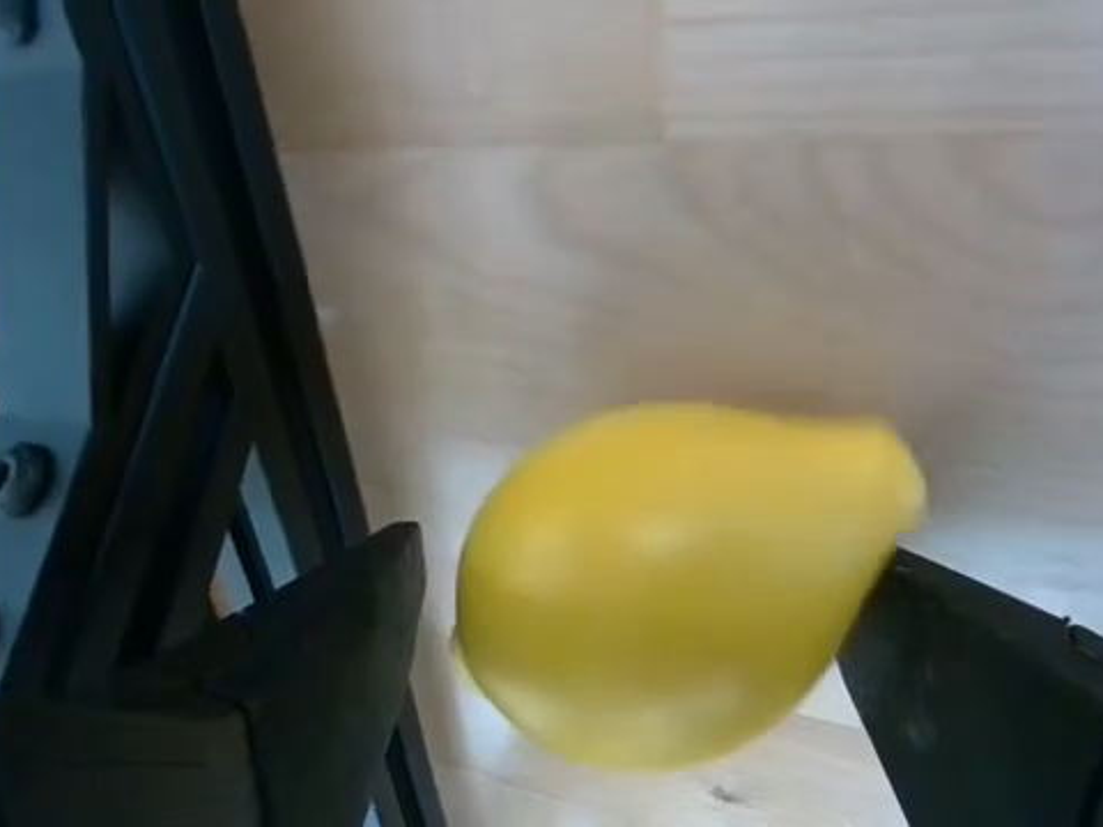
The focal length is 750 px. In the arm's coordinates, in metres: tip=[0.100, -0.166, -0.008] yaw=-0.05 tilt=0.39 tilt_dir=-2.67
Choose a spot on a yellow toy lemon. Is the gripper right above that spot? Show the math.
Yellow toy lemon: pixel (683, 536)
Going straight down, the gripper lands at: (604, 550)
Offset right in the image ≈ 0.013 m
Offset up in the image ≈ 0.018 m
Image right, in the arm's axes = (cos(yaw), sin(yaw)) = (cos(-0.05), sin(-0.05)) = (0.999, -0.050)
Image up, in the arm's axes = (-sin(yaw), cos(yaw)) = (0.050, 0.999)
Move = offset right × image right + offset up × image up = 0.013 × (0.999, -0.050) + 0.018 × (0.050, 0.999) = (0.014, 0.017) m
New position = tip + move = (0.100, -0.166) + (0.014, 0.017) = (0.114, -0.149) m
Distance to move = √(0.014² + 0.017²) = 0.022 m
Lined up (within 0.02 m)? 0.022 ≥ 0.02, so no
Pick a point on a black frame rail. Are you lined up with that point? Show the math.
Black frame rail: pixel (40, 127)
Going straight down, the gripper lands at: (604, 550)
Offset right in the image ≈ -0.067 m
Offset up in the image ≈ 0.059 m
Image right, in the arm's axes = (cos(yaw), sin(yaw)) = (cos(-0.05), sin(-0.05)) = (0.999, -0.050)
Image up, in the arm's axes = (-sin(yaw), cos(yaw)) = (0.050, 0.999)
Move = offset right × image right + offset up × image up = -0.067 × (0.999, -0.050) + 0.059 × (0.050, 0.999) = (-0.064, 0.062) m
New position = tip + move = (0.100, -0.166) + (-0.064, 0.062) = (0.036, -0.104) m
Distance to move = √((-0.064)² + 0.062²) = 0.089 m
Lined up (within 0.02 m)? 0.089 ≥ 0.02, so no
